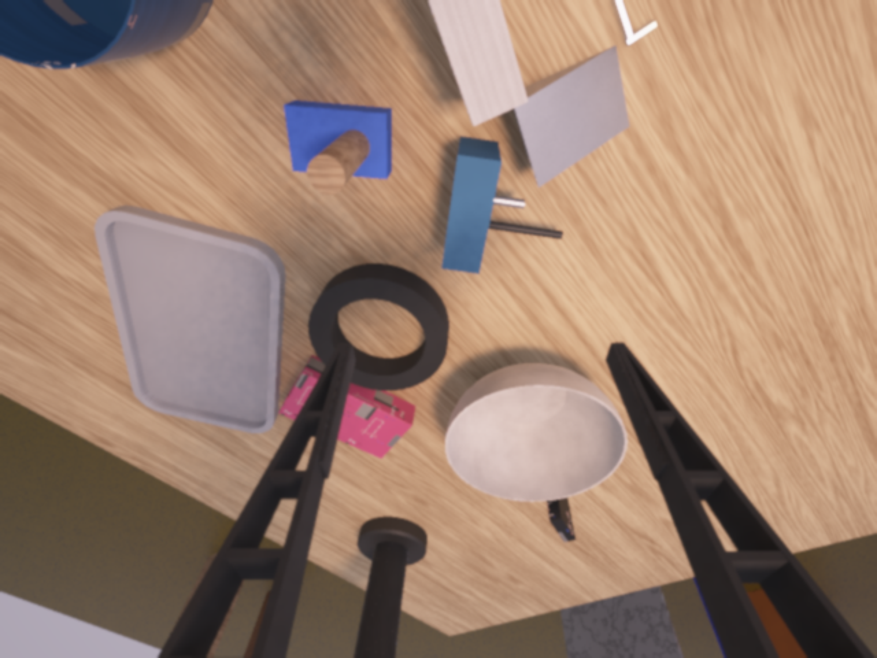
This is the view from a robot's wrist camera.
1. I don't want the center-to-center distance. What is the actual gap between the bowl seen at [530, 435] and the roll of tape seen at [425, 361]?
roughly 3 cm
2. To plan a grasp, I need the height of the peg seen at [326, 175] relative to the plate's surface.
roughly 6 cm
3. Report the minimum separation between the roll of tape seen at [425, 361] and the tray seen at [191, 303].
roughly 3 cm
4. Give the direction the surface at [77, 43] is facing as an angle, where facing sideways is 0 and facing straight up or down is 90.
roughly 5°
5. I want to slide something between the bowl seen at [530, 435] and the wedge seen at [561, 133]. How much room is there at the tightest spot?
roughly 13 cm
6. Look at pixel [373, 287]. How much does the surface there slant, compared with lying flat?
roughly 0°
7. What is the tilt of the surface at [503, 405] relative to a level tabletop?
roughly 0°
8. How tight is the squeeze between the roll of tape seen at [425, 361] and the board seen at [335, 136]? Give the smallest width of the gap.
roughly 7 cm
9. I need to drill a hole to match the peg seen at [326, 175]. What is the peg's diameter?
roughly 2 cm
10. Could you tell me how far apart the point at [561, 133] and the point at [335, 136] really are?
roughly 13 cm
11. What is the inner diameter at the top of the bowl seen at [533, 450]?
roughly 14 cm
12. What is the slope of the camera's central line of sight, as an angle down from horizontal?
roughly 54°
